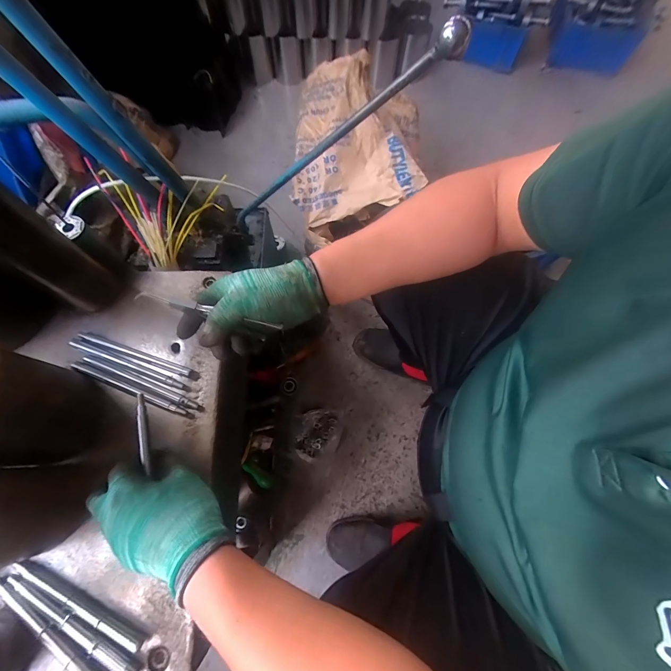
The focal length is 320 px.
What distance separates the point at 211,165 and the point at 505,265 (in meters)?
1.104

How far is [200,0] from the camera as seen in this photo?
1.092 meters

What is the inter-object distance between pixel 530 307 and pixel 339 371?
51.7 cm

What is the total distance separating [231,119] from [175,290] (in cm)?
112.4

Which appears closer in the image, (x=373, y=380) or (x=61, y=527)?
(x=61, y=527)

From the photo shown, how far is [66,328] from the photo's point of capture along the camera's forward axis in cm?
43.2

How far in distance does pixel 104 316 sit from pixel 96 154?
225 mm

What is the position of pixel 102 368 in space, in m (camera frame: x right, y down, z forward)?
(-0.294, 0.041, 0.400)

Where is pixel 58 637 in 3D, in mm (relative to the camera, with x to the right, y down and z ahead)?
(-269, 294, 307)

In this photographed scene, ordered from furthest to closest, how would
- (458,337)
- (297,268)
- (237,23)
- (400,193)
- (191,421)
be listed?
(237,23) → (400,193) → (458,337) → (191,421) → (297,268)

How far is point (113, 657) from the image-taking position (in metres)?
0.303

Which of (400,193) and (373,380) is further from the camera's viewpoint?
(373,380)

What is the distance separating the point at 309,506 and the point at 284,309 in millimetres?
601

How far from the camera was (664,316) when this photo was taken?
186mm

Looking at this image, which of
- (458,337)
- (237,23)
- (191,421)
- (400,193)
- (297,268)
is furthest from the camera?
(237,23)

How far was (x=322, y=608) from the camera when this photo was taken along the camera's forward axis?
11.00 inches

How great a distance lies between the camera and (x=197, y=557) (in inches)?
10.53

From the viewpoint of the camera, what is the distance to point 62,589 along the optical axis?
32.3 centimetres

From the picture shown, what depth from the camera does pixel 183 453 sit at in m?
0.372

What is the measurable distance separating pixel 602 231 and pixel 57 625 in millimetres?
605

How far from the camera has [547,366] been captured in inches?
10.32

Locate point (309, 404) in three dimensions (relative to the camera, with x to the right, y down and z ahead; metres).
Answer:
(-0.068, 0.179, 0.822)

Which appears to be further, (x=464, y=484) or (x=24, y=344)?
(x=24, y=344)
